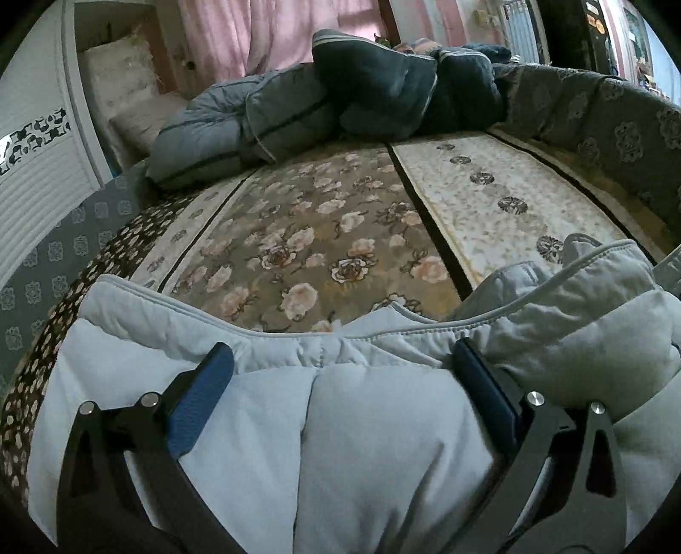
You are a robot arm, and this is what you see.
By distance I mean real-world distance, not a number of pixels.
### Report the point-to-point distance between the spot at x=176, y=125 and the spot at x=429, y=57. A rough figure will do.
Best guess: 37 inches.

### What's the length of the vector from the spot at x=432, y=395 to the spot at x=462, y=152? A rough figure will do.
Roughly 22 inches in a straight line.

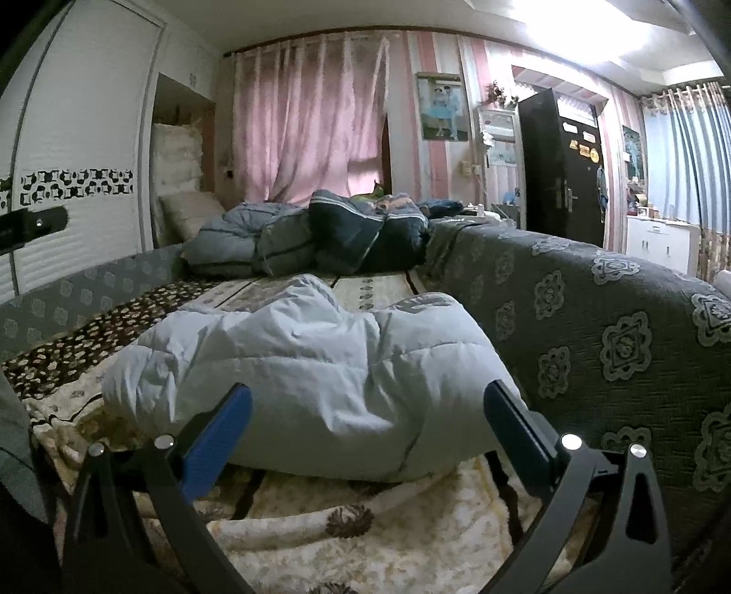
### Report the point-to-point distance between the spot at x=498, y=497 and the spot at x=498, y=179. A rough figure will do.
Best guess: 100 inches.

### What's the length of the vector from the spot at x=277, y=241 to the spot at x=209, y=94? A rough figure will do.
Roughly 76 inches in a straight line.

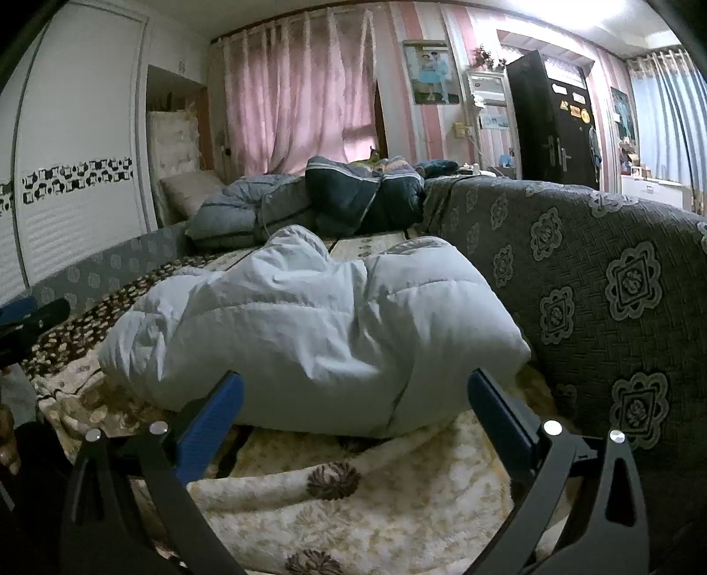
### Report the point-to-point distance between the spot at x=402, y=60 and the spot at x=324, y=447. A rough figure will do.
Best guess: 103 inches.

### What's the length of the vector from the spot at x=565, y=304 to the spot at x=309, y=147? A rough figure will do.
Roughly 88 inches in a straight line.

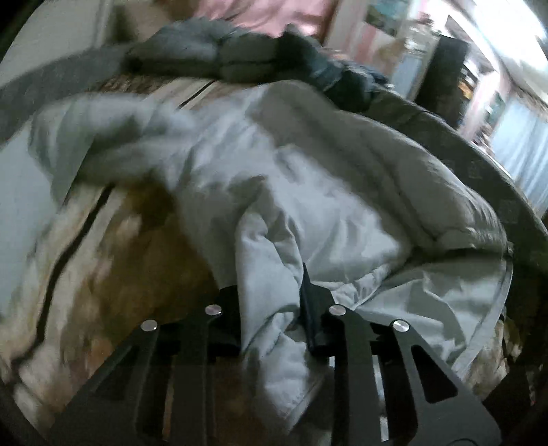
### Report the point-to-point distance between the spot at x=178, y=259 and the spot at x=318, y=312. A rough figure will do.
Best guess: 6 inches.

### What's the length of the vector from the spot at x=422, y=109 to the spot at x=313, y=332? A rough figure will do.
Roughly 39 inches in a straight line.

